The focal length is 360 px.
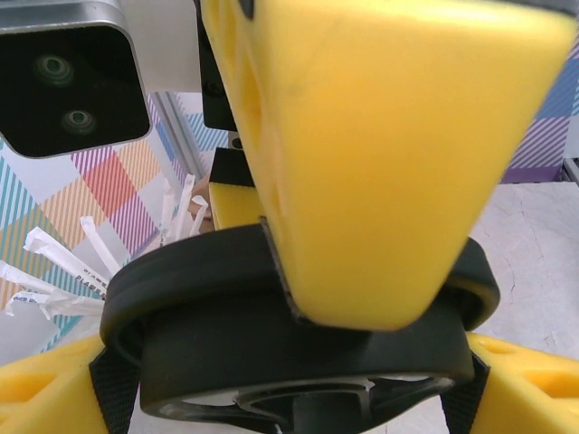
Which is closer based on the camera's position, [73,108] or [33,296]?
[73,108]

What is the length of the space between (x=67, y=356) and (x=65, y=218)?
57.1 cm

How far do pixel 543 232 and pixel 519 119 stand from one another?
0.539 meters

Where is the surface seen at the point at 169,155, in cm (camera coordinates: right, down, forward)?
(-25.6, -14.1, 79.2)

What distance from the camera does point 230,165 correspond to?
12.0 centimetres

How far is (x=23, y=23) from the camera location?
0.283 ft

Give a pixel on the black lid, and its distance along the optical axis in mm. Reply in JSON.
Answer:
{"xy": [298, 363], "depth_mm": 50}

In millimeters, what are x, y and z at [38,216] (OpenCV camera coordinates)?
(-364, -2, 521)

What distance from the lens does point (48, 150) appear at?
11.6 centimetres

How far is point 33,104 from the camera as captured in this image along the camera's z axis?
0.103 meters

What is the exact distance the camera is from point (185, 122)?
784mm

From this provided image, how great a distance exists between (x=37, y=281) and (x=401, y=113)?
37.8 cm

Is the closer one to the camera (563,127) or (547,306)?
(547,306)

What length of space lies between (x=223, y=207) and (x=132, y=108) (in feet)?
0.149

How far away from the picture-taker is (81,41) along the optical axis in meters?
0.094

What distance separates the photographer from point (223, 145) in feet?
2.627

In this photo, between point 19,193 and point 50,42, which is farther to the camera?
point 19,193

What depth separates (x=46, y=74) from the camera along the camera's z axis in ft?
0.320
